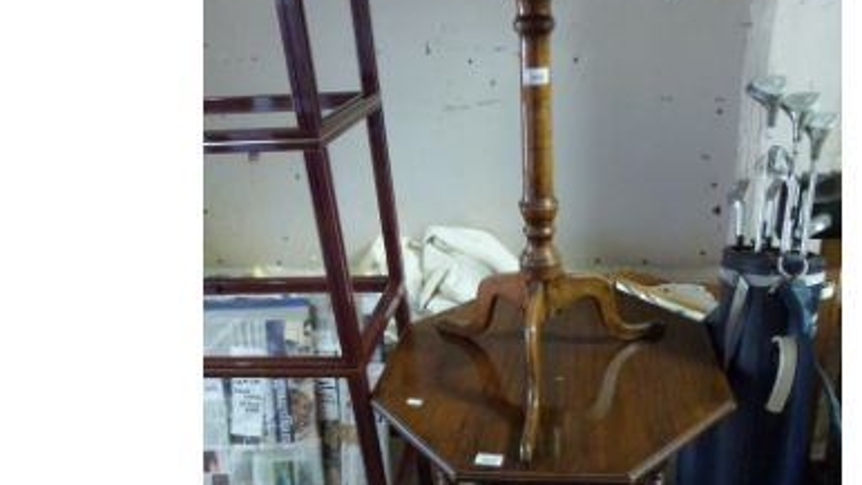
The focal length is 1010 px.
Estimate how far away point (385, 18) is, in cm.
196.9
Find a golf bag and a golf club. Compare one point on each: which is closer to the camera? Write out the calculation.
Golf bag: pixel (755, 477), depth ≈ 181.3 cm
Golf club: pixel (771, 106), depth ≈ 163.8 cm
Compare the depths: 163.8 < 181.3
Closer to the camera: golf club
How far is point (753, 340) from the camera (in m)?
1.689
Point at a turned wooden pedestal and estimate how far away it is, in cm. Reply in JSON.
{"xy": [534, 34], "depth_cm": 147.6}
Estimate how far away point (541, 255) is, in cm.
161.1
